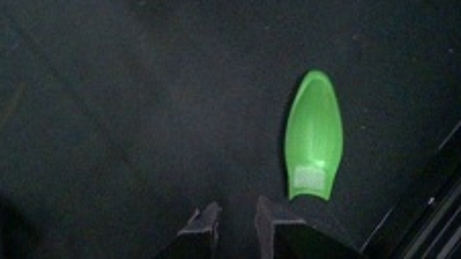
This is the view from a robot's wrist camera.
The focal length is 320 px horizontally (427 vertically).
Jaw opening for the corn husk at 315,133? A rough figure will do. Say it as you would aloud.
three centimetres
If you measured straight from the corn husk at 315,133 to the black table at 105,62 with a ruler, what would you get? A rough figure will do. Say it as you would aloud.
twelve centimetres
